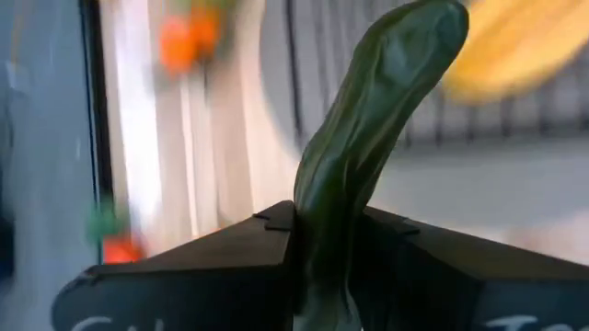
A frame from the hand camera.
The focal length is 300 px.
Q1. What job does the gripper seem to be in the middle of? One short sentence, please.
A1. It seems to be picking up or moving a long dark green vegetable.

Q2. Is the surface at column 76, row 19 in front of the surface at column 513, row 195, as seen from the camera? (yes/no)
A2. No.

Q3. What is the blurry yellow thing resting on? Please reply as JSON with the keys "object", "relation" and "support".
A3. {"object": "blurry yellow thing", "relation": "on", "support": "grey rack with dark bars"}

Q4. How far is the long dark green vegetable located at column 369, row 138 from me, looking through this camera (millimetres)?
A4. 84 millimeters.

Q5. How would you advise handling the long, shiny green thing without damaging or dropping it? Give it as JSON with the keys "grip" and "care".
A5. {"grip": "close the jaws gently but firmly around its sides", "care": "its smooth surface may slip, so move it slowly and avoid squeezing too hard"}

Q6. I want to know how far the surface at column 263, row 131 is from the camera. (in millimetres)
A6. 339 millimeters.

